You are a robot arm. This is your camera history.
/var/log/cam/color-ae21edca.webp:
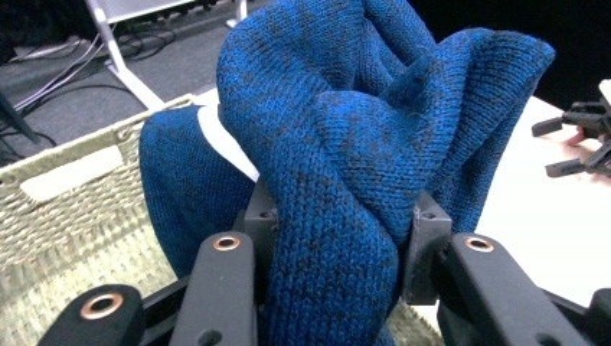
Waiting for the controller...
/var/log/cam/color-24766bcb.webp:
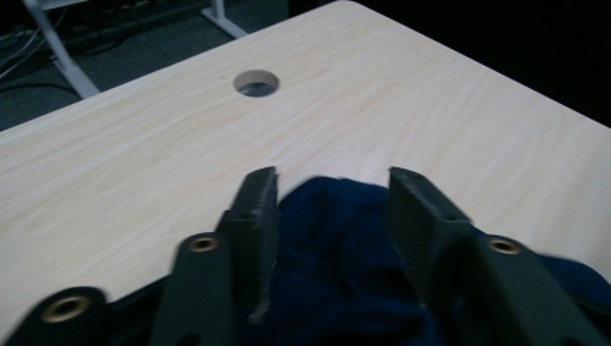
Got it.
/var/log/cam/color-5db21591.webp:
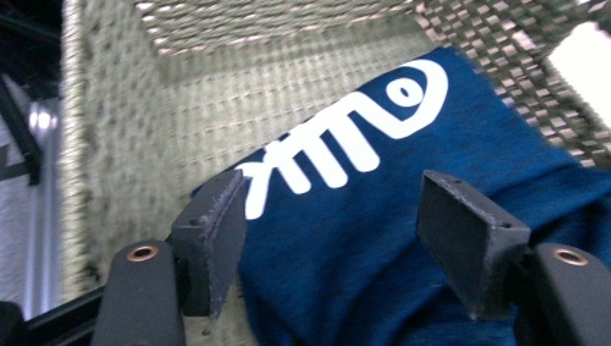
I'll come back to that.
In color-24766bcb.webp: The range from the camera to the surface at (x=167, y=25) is 162cm.
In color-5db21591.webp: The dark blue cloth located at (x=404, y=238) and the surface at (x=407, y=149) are 5cm apart.
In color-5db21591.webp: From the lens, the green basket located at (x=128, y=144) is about 17cm away.
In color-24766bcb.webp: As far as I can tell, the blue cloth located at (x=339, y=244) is 21cm from the camera.
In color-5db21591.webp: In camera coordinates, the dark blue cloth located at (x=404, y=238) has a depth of 17cm.
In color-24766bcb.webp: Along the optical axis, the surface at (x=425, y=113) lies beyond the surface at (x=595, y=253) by 9cm.
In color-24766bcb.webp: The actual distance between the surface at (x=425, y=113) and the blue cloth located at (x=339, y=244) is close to 20cm.
